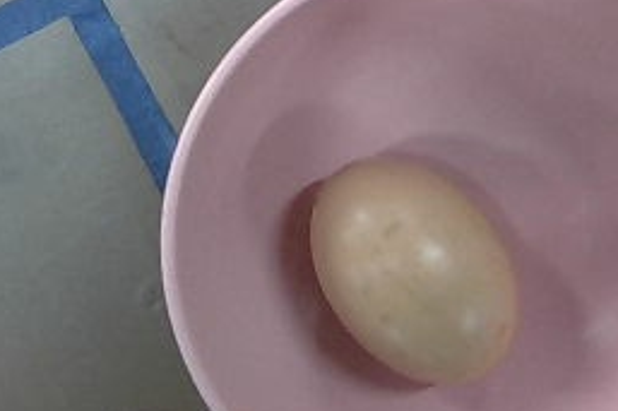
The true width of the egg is four centimetres.
